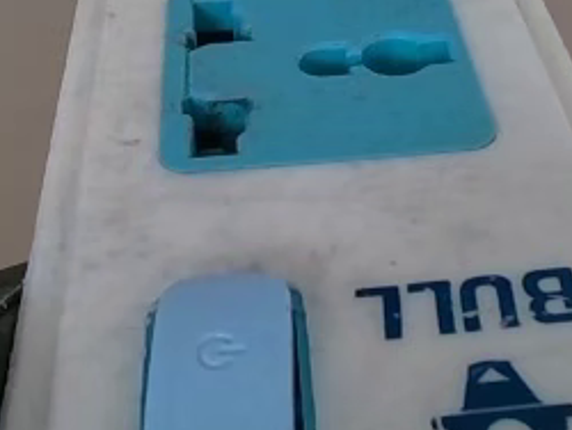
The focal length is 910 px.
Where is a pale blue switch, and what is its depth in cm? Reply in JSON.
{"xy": [220, 341], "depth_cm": 6.9}
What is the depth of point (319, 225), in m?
0.081
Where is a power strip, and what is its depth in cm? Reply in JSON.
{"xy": [344, 234], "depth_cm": 8.0}
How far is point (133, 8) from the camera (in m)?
0.109
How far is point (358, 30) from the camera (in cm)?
10.2
